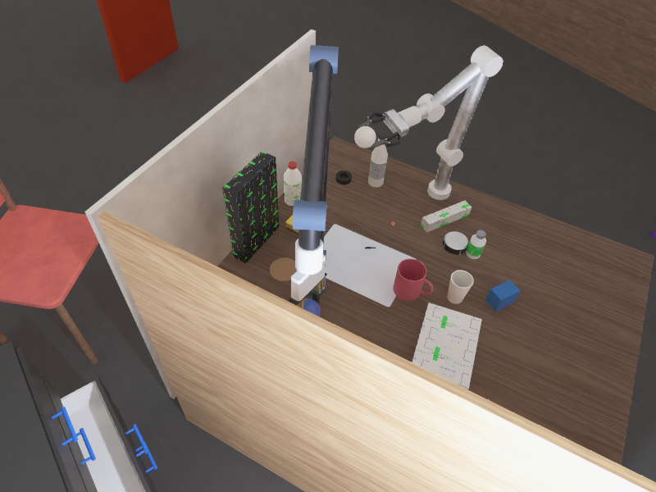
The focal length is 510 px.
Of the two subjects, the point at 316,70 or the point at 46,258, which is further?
the point at 46,258

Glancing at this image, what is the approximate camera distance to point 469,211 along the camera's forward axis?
1.878 m

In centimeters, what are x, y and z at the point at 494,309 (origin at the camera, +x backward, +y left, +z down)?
(-161.6, -53.2, 20.2)

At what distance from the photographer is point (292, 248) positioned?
175.3 centimetres

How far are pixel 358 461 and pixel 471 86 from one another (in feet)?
3.854

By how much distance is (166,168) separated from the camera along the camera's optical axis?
1423mm

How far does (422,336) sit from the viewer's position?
4.949 feet

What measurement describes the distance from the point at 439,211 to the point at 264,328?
976 mm

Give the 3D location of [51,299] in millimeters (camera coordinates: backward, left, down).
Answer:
(-1784, 973, 189)

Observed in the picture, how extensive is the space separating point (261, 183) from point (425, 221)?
61.3 centimetres

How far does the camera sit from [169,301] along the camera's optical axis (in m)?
1.248

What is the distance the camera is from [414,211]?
74.57 inches

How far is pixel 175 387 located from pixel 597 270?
1.513 metres

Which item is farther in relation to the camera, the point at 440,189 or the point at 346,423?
the point at 440,189

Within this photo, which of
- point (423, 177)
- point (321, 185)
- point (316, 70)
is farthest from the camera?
point (423, 177)

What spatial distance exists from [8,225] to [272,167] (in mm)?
1173

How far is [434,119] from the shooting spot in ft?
5.574

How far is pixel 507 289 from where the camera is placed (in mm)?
1599

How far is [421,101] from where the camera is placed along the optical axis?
169.6 centimetres

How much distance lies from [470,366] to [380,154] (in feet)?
2.699

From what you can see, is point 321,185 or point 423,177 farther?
point 423,177

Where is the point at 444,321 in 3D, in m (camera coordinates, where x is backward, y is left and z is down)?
(-1.547, -0.356, 0.229)

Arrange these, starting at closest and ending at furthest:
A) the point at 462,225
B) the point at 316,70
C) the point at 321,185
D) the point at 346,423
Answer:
the point at 321,185
the point at 316,70
the point at 346,423
the point at 462,225
